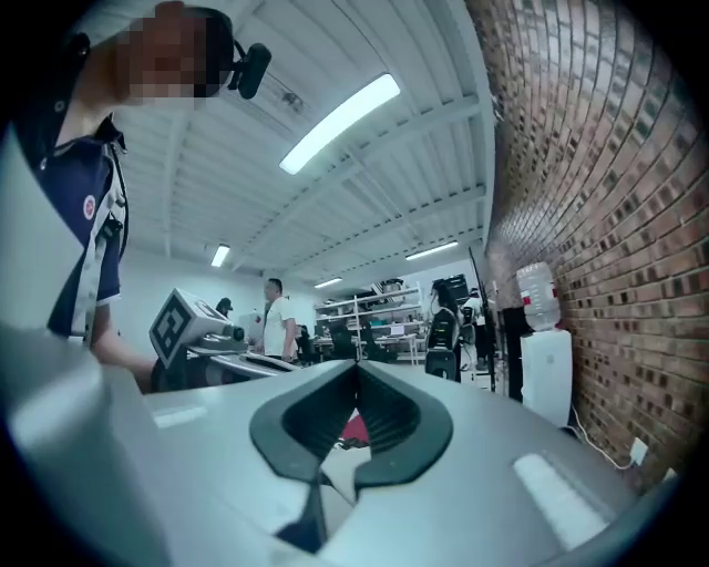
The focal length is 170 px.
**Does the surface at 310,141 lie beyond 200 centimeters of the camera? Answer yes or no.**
no

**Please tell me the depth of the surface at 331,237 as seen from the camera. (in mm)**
Roughly 3522 millimeters from the viewpoint.

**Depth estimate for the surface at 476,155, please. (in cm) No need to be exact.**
It's roughly 163 centimeters from the lens.

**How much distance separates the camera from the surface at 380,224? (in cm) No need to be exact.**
Looks like 320 centimeters.

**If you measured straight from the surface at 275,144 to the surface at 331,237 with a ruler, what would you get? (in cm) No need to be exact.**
Looks like 222 centimeters.

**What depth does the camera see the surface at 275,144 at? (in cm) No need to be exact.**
Looks like 141 centimeters.

